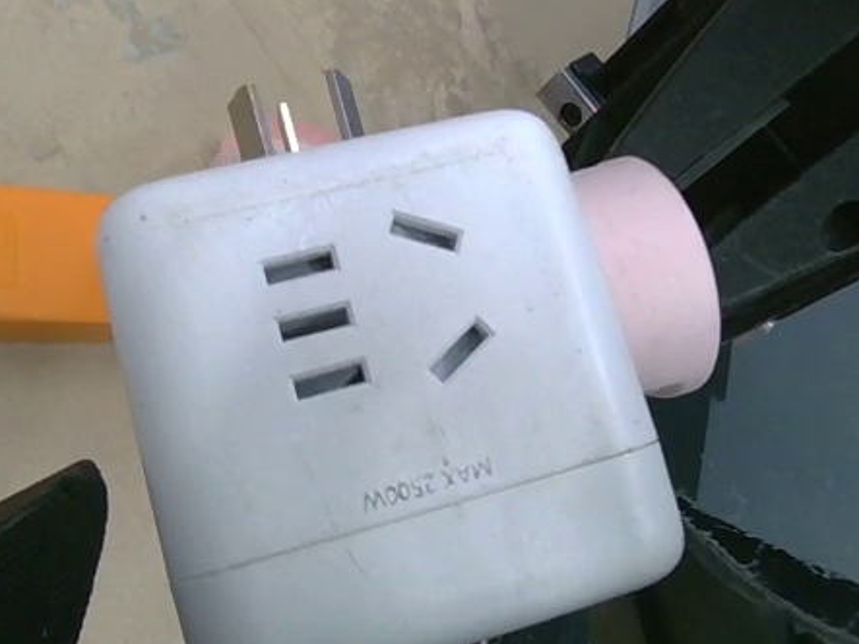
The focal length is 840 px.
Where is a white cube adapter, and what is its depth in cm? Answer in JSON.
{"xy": [412, 487], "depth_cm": 8.5}
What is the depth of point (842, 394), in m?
0.56
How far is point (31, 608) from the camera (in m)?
0.12
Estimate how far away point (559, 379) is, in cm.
8.8
